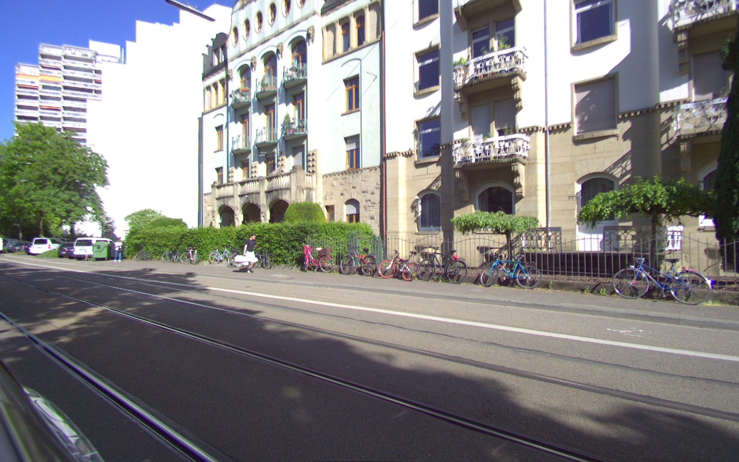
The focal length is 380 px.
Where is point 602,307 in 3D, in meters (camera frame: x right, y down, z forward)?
(4.84, 1.53, 7.79)

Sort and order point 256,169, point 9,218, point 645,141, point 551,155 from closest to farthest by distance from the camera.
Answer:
point 645,141 < point 551,155 < point 256,169 < point 9,218

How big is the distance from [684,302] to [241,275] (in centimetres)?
1437

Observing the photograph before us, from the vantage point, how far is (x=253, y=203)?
83.0 feet

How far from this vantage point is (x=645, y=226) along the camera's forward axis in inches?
459

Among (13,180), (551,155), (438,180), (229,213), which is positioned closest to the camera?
(551,155)

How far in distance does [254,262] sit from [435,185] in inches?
368

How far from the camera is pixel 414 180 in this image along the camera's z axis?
1992 cm

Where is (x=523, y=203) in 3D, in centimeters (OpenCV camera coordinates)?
(667, -106, 1607)

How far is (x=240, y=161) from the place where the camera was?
29.4 metres

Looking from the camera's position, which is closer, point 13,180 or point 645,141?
point 645,141

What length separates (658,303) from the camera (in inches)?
317

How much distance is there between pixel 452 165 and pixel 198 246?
1462 cm

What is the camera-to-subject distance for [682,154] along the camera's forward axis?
12303 mm

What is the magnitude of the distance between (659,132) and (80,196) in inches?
1884

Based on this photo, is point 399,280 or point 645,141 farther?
point 645,141

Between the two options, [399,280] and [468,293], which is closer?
[468,293]

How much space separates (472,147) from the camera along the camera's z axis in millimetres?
16396

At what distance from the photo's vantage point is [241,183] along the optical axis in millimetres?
26133

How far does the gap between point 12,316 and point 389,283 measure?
8.93 m

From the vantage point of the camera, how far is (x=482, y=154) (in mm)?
16060

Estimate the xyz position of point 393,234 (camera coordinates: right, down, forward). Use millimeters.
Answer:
(1585, 248, 20269)

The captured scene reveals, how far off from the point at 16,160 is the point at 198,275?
44.8 metres
